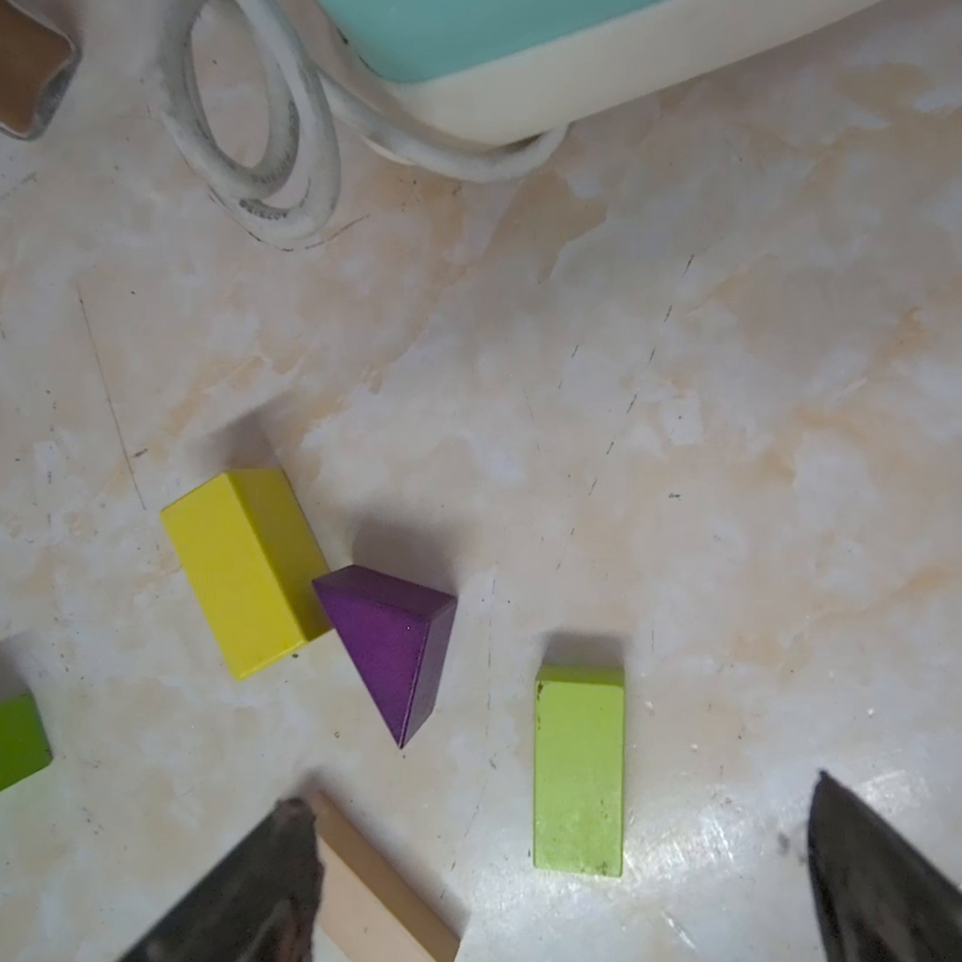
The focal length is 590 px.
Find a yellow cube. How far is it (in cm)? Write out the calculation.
Location: (239, 532)
Opposite edges: (214, 478), (294, 651)
Size in pixels = sqrt((294 - 214)**2 + (651 - 478)**2) = 191 px
Physical size ~ 5.9 cm
Distance = focal length * physical size / size in pixels = 590 * 5.9 / 191 = 18.2 cm
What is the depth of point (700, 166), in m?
0.198
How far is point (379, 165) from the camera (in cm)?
21.4
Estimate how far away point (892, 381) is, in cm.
19.2
